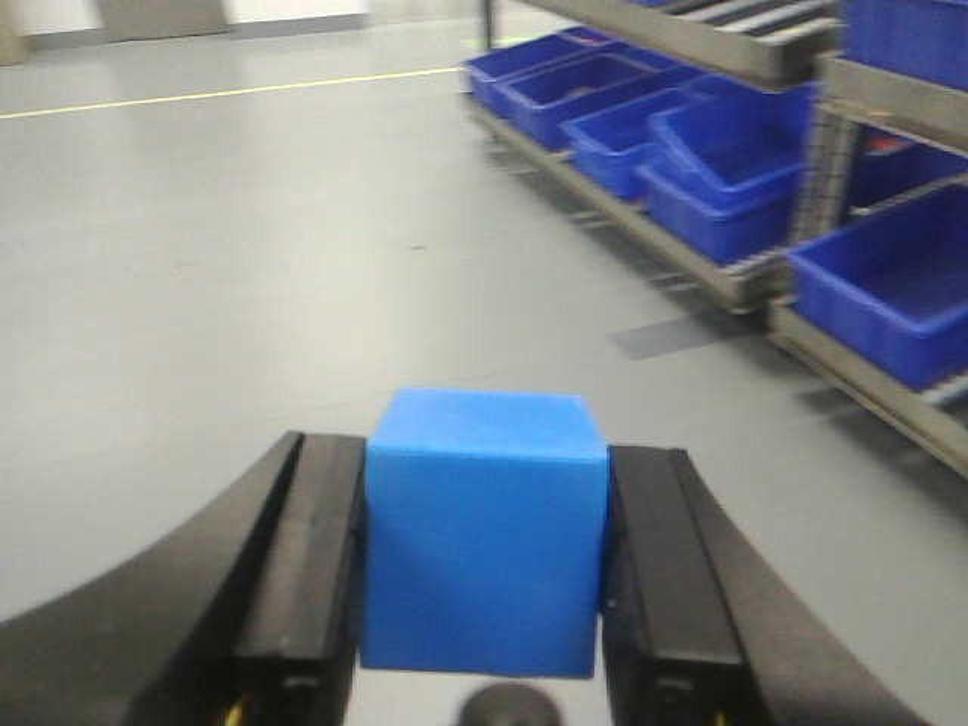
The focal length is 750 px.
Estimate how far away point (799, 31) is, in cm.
153.0
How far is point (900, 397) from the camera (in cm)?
142.4
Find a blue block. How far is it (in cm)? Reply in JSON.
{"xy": [480, 530], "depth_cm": 11.1}
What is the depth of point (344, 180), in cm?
283.5
